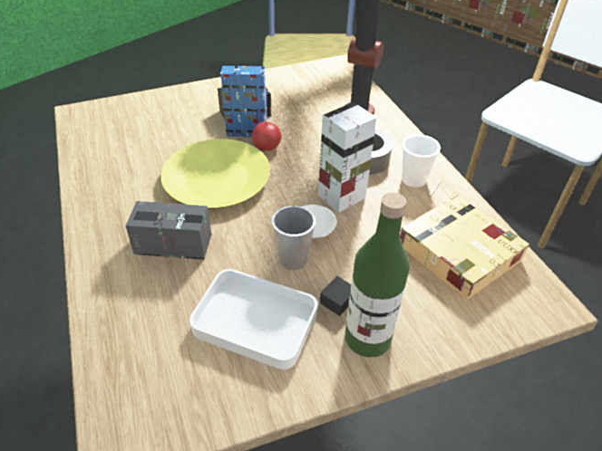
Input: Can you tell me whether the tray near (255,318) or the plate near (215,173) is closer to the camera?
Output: the tray
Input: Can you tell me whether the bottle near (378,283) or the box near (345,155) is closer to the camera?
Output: the bottle
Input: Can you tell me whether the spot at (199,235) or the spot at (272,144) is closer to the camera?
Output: the spot at (199,235)
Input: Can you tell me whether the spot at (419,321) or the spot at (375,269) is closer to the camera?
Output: the spot at (375,269)
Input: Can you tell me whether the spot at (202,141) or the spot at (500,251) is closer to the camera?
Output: the spot at (500,251)
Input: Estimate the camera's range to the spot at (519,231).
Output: about 2.289 m
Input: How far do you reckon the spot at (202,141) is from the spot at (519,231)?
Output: about 1.605 m
